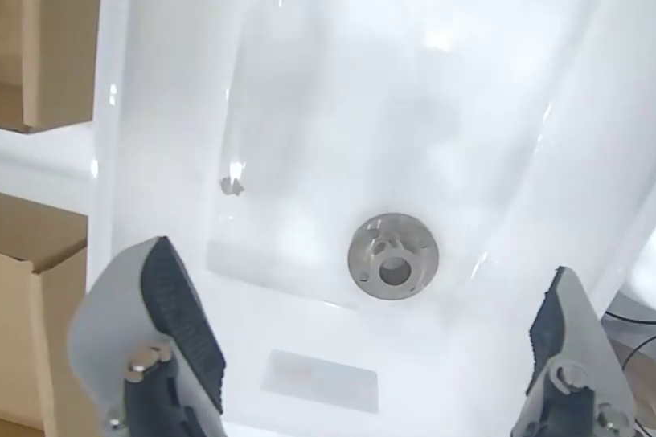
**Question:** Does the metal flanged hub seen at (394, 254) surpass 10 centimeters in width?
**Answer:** nope

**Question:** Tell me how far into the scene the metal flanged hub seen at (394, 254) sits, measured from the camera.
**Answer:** 22.4 centimeters

